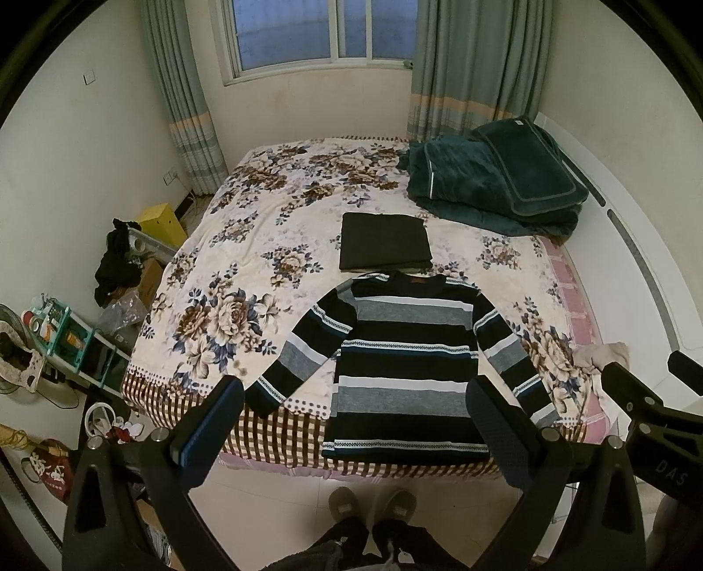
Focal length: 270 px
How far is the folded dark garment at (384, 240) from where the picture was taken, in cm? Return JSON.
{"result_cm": 91.2}

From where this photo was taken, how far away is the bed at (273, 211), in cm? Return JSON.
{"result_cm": 109.9}

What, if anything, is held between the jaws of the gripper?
The gripper does not appear to be holding anything.

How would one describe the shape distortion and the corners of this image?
The image has a wide-angle, fisheye-like distortion with dark, rounded corners.

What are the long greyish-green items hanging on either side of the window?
They are curtains with a lighter orange-toned band across them.

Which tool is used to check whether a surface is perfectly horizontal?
A spirit level

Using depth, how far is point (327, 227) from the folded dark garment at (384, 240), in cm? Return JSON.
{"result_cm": 25.4}

